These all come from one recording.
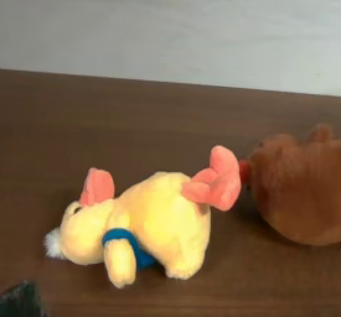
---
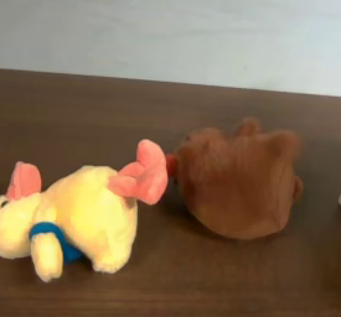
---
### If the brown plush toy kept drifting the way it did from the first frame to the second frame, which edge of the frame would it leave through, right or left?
left

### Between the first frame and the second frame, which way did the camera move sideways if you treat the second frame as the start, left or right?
left

